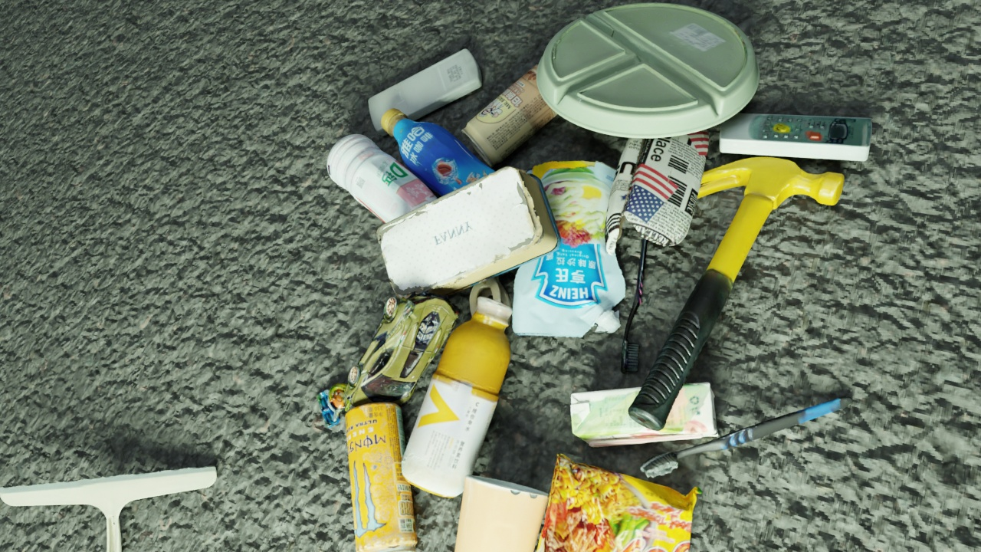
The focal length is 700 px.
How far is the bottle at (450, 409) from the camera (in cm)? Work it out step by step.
Edge pixels: (498, 299), (426, 492)
Actual size ≈ 19.9 cm
Size in the image = √((498 − 426)² + (492 − 299)²) = 206 px
Depth = focal length × actual size / size in the image = 700 × 19.9 / 206 = 67.6 cm
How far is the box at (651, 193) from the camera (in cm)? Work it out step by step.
Edge pixels: (707, 132), (607, 251)
Actual size ≈ 15.1 cm
Size in the image = √((707 − 607)² + (251 − 132)²) = 155 px
Depth = focal length × actual size / size in the image = 700 × 15.1 / 155 = 68.2 cm
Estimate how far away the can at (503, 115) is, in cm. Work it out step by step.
Edge pixels: (461, 132), (536, 69)
Actual size ≈ 11.1 cm
Size in the image = √((536 − 461)² + (132 − 69)²) = 98 px
Depth = focal length × actual size / size in the image = 700 × 11.1 / 98 = 79.3 cm
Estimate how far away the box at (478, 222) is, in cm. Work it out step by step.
Edge pixels: (387, 274), (546, 200)
Actual size ≈ 17.4 cm
Size in the image = √((546 − 387)² + (274 − 200)²) = 175 px
Depth = focal length × actual size / size in the image = 700 × 17.4 / 175 = 69.6 cm
